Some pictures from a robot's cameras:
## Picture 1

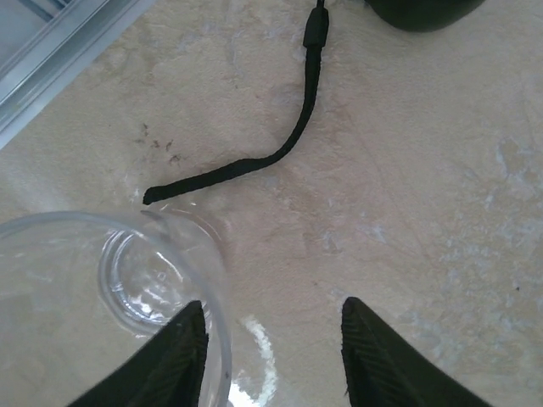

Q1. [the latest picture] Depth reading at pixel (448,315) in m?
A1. 0.159 meters

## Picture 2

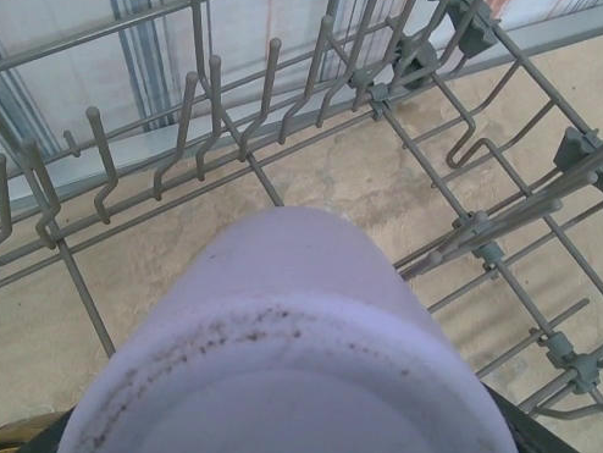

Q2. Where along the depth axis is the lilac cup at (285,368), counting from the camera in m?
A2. 0.056 meters

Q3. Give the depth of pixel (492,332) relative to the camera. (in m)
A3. 0.285 meters

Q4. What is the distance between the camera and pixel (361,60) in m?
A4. 0.329 meters

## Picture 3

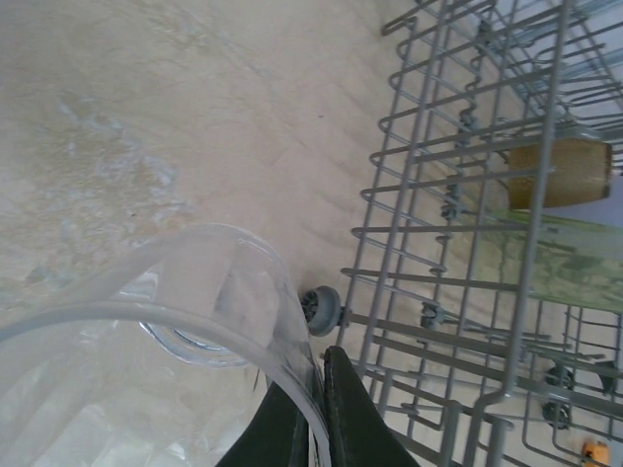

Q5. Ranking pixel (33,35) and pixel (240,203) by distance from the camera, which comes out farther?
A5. Pixel (240,203)

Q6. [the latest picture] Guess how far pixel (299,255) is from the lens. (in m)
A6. 0.289 meters

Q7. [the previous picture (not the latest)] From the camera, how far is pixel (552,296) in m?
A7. 0.302 meters

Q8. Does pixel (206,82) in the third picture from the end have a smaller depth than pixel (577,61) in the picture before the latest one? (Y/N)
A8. Y

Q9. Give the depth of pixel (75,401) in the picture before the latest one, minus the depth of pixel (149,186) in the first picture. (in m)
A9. 0.086 meters

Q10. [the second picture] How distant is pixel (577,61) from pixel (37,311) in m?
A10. 0.431 meters

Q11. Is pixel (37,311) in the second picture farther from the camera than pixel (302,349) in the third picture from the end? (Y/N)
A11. Y

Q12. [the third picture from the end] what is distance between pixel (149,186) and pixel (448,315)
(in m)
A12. 0.155 meters

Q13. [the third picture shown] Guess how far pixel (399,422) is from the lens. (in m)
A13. 0.353 meters

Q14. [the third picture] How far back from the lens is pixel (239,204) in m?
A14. 0.259 meters

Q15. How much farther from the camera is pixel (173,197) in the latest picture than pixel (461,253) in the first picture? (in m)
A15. 0.075 meters

